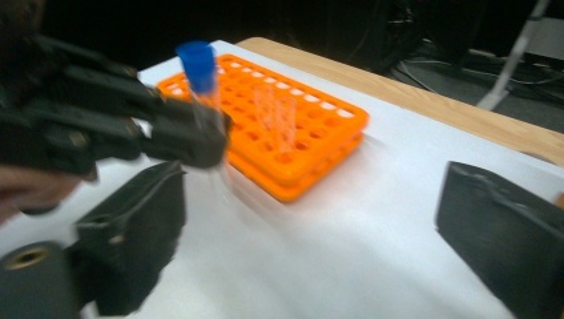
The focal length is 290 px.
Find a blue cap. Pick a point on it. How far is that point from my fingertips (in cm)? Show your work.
Where the fingertips would meet: at (304, 175), depth ≈ 11.2 cm
Blue cap: at (194, 51), depth ≈ 12.7 cm
Forward = object depth - fingertip depth = 12.7 - 11.2 = 1.5 cm
Right of the fingertips ≈ -4.7 cm
Down from the fingertips ≈ -5.4 cm
Distance = √(forward² + right² + down²) = √(1.5² + (-4.7)² + (-5.4)²) = 7.3 cm
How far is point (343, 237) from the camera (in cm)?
24.4
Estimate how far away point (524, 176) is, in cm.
28.1
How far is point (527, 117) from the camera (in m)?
1.341
